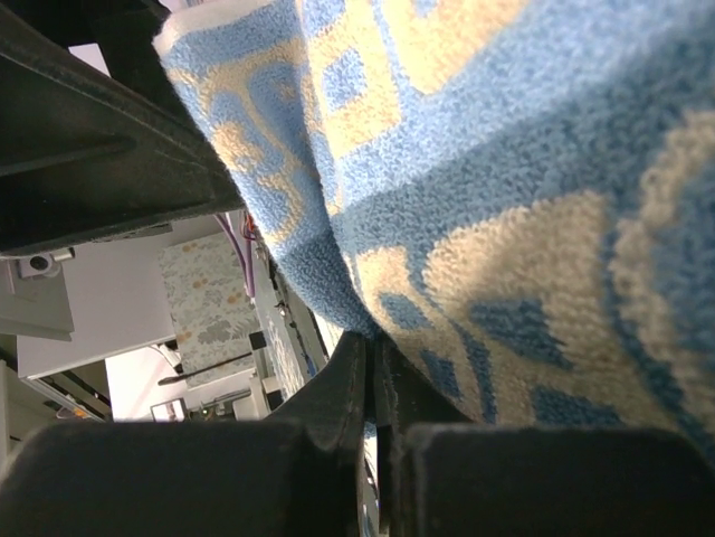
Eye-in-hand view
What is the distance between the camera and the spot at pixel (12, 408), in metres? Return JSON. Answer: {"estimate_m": 3.776}
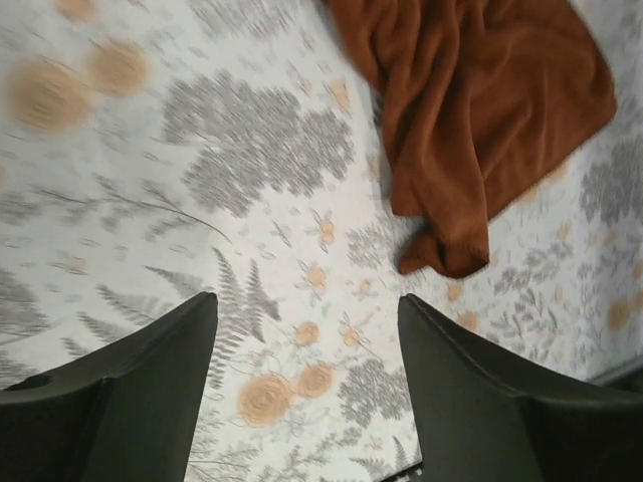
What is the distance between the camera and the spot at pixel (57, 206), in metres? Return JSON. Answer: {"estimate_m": 0.243}
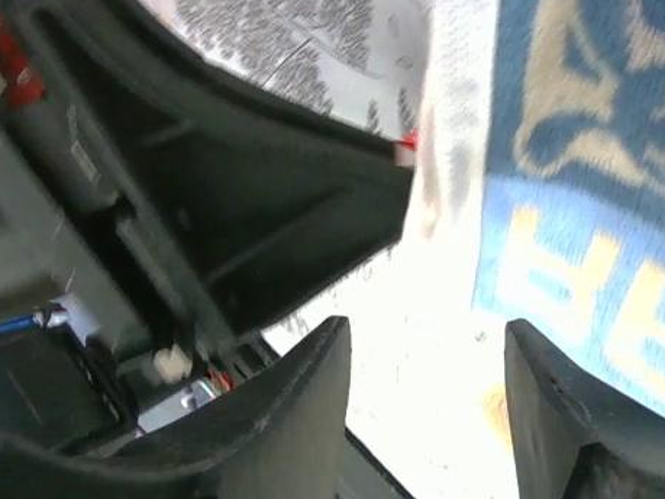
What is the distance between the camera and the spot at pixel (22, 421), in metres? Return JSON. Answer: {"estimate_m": 0.363}
